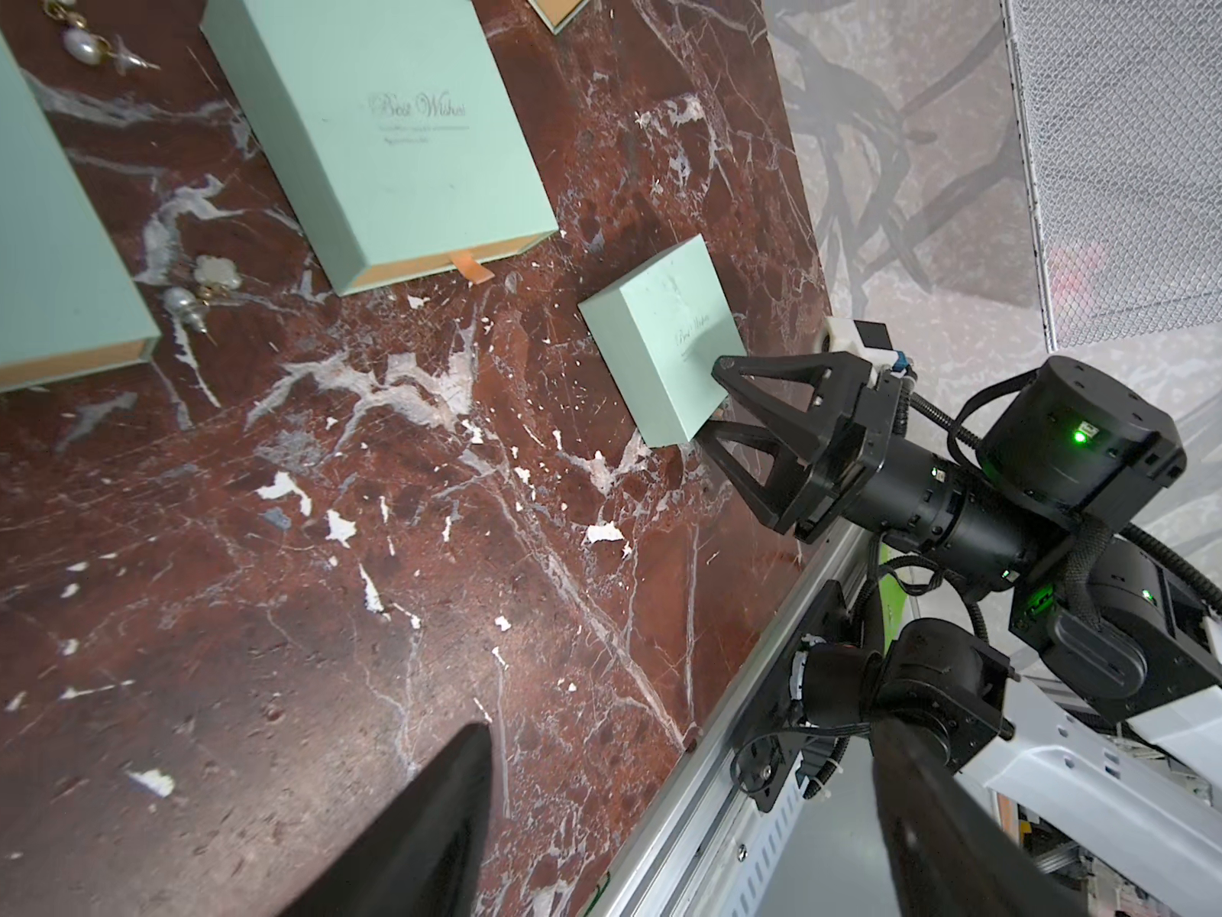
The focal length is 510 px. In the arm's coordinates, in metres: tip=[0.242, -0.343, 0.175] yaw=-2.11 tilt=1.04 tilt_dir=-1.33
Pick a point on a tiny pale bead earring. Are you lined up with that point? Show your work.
Tiny pale bead earring: pixel (86, 46)
Going straight down, the gripper lands at: (355, 651)
Error right in the picture ~ -0.091 m
Error up in the picture ~ 0.173 m
Picture right, in the arm's axes = (cos(yaw), sin(yaw)) = (cos(-2.11), sin(-2.11)) = (-0.513, -0.858)
Picture up, in the arm's axes = (-sin(yaw), cos(yaw)) = (0.858, -0.513)
Move = error right * picture right + error up * picture up = -0.091 * (-0.513, -0.858) + 0.173 * (0.858, -0.513) = (0.195, -0.011) m
Goal = tip + move = (0.242, -0.343) + (0.195, -0.011) = (0.437, -0.354) m
Length of the move = sqrt(0.195**2 + (-0.011)**2) = 0.195 m
Lined up (within 0.02 m)? 0.195 >= 0.02, so no
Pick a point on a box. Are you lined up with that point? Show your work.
Box: pixel (372, 93)
Going straight down, the gripper lands at: (355, 651)
Error right in the picture ~ -0.026 m, after correcting for the viewing angle (in raw pixels, the point is right of the landing spot)
Error up in the picture ~ 0.186 m
Picture right, in the arm's axes = (cos(yaw), sin(yaw)) = (cos(-2.11), sin(-2.11)) = (-0.513, -0.858)
Picture up, in the arm's axes = (-sin(yaw), cos(yaw)) = (0.858, -0.513)
Move = error right * picture right + error up * picture up = -0.026 * (-0.513, -0.858) + 0.186 * (0.858, -0.513) = (0.173, -0.073) m
Goal = tip + move = (0.242, -0.343) + (0.173, -0.073) = (0.415, -0.416) m
Length of the move = sqrt(0.173**2 + (-0.073)**2) = 0.188 m
Lined up (within 0.02 m)? 0.188 >= 0.02, so no
